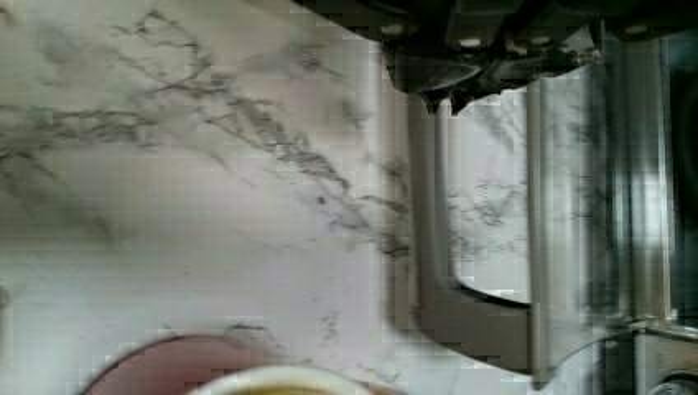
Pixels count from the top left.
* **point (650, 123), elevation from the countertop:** 4.4 cm.
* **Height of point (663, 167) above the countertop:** 5.0 cm.
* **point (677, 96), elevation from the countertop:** 4.5 cm.
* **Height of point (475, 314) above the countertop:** 5.8 cm.
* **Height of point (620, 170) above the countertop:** 2.6 cm.
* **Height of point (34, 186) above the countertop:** 0.0 cm.
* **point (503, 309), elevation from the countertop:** 6.9 cm.
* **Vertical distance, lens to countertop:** 21.8 cm.
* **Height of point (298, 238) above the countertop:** 0.0 cm.
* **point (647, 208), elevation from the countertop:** 4.1 cm.
